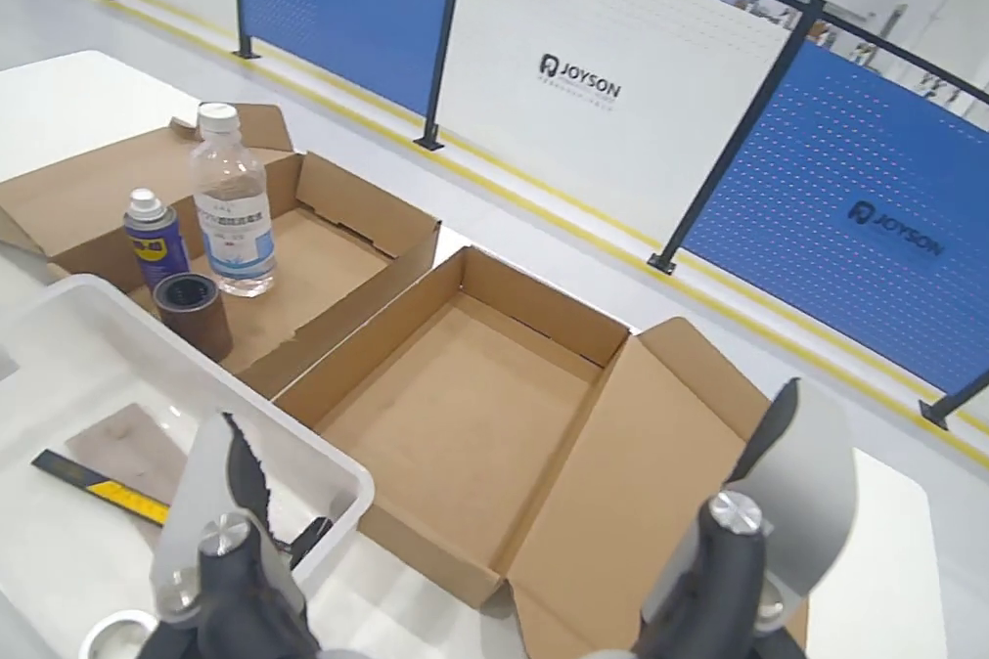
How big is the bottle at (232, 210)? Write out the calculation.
True size ≈ 18.1 cm
Endpoints: (219, 104), (243, 295)
Apparent size = √((243 − 219)² + (295 − 104)²) = 193 px
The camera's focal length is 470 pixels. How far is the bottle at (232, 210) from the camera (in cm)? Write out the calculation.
Distance = focal length × true size ÷ apparent size = 470 × 18.1 ÷ 193 = 44.1 cm
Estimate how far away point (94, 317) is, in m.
0.369
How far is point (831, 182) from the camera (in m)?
1.868
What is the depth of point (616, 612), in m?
0.335
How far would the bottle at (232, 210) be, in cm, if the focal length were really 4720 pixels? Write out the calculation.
Distance = focal length × true size ÷ apparent size = 4720 × 18.1 ÷ 193 = 442.7 cm
